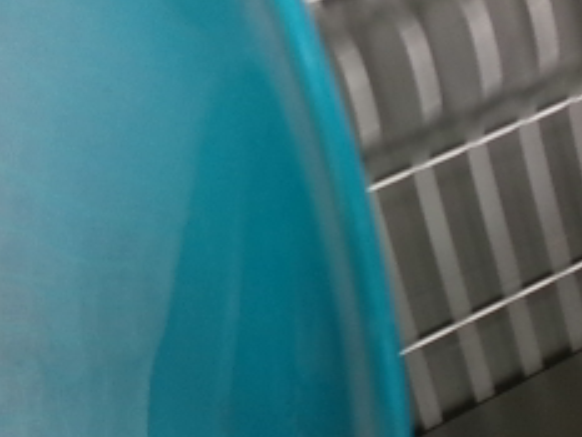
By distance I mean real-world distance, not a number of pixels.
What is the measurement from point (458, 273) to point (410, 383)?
6.2cm

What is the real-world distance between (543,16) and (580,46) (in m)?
0.025

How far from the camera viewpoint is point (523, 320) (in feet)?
1.330

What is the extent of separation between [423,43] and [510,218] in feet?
0.339

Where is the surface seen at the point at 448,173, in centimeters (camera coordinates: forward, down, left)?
(38.9, -2.3, -8.1)

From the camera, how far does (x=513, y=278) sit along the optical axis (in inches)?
15.87

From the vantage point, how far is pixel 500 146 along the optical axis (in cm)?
39.4

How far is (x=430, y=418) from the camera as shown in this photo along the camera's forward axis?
1.305ft

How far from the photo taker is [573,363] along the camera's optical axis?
15.81 inches

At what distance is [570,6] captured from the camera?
1.229ft

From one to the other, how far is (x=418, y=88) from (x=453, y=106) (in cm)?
2.1

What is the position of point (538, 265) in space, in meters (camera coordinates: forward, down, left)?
(0.406, 0.026, -0.133)

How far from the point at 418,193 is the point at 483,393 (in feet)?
0.374

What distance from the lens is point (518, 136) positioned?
39.5 centimetres

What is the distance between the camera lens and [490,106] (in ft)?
1.282

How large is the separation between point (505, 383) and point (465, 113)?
14.6cm

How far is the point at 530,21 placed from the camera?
380 millimetres

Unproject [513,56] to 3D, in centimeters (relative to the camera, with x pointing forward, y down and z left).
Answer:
(38.6, -8.3, -11.4)
